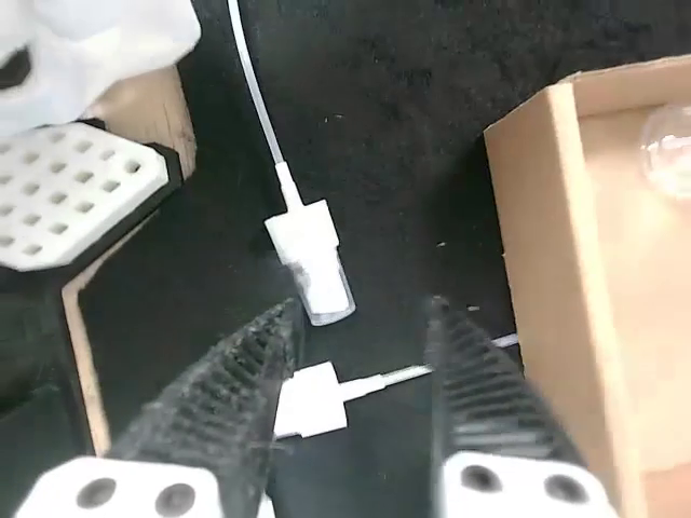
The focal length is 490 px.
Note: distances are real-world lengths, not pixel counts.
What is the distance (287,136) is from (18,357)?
0.416 ft

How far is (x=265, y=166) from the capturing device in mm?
188

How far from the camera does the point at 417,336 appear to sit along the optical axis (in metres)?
0.193

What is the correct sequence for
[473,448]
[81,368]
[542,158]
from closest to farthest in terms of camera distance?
[473,448] < [542,158] < [81,368]

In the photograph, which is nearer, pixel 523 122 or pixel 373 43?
pixel 523 122

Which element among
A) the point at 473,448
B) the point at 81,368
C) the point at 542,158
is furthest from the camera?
the point at 81,368

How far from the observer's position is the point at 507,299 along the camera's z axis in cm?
19.8

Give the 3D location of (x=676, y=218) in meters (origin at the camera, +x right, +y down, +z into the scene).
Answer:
(0.142, -0.015, 0.206)

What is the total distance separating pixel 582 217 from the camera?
14.0 cm

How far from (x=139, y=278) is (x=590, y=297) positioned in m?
0.152

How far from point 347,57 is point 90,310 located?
136 mm

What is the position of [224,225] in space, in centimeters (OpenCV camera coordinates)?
(-4.4, -1.1, 18.6)

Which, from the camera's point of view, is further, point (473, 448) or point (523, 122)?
point (523, 122)

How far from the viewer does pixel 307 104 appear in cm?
18.9

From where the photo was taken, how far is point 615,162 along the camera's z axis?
20.2 centimetres

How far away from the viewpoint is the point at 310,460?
0.614ft

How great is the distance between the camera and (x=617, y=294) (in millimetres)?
203

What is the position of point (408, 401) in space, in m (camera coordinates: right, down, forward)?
(0.028, 0.058, 0.192)

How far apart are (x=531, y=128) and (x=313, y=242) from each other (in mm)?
80

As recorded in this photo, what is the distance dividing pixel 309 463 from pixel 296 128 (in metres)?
0.128

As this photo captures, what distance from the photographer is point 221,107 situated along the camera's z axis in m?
0.186
